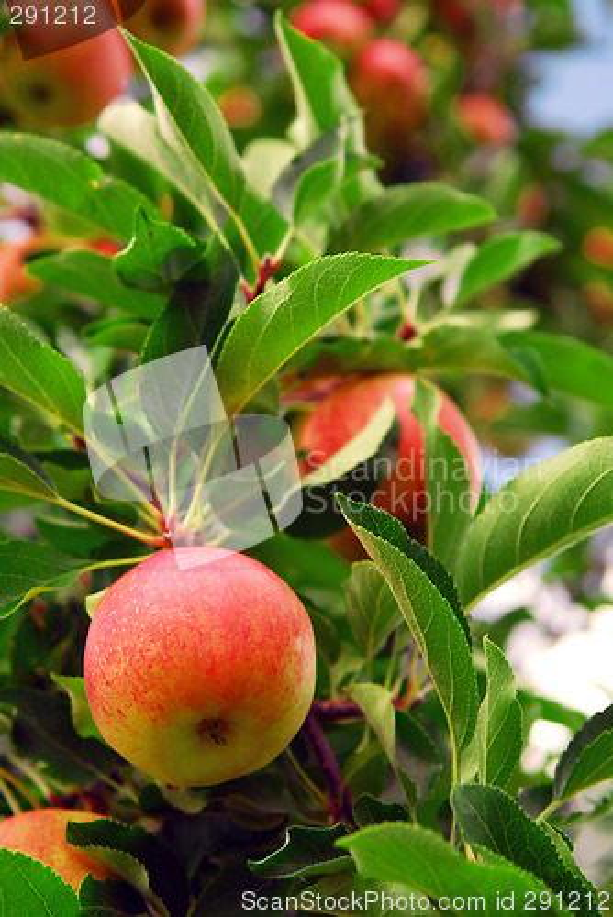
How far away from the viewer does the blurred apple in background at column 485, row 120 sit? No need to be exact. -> 124 cm
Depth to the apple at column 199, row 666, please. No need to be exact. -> 47 cm
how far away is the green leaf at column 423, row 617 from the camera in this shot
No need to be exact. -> 47 cm
